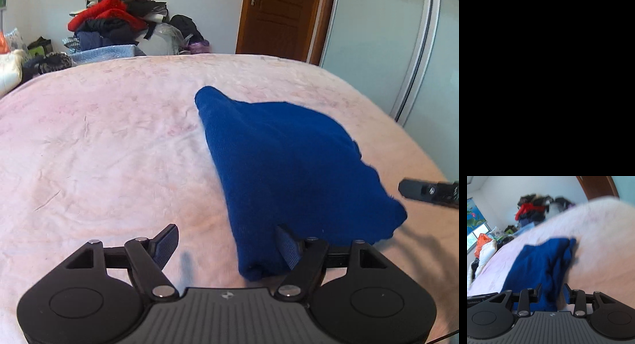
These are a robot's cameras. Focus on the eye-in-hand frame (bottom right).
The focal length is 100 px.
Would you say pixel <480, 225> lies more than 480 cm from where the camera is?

No

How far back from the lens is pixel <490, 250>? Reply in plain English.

The distance from the camera to pixel <490, 250> is 93.6 cm.

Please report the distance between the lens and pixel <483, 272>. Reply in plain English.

The distance between the lens and pixel <483, 272> is 74.9 cm.

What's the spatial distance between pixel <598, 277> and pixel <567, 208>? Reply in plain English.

The estimated distance from pixel <567, 208> to pixel <598, 277> is 205.2 cm.

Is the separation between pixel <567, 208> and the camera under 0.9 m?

No

